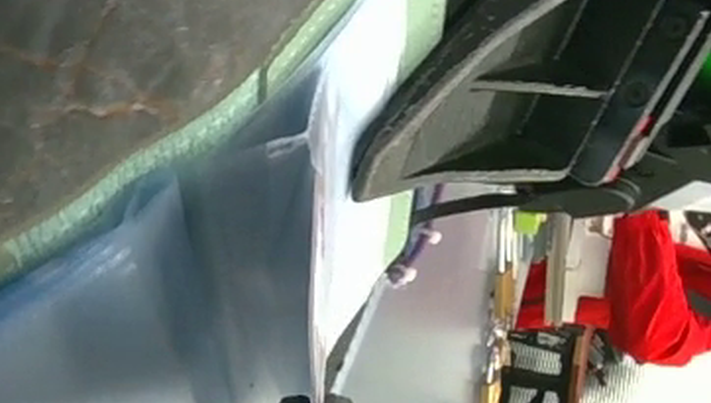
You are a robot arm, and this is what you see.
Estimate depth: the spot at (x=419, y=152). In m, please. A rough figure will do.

0.19 m

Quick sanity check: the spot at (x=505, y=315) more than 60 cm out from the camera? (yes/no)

Yes

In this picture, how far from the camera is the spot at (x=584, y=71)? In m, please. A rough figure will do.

0.22 m

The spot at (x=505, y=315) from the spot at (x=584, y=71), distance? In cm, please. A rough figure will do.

67 cm

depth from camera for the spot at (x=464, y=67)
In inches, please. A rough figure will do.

7 in

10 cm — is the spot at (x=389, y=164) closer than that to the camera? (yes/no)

No

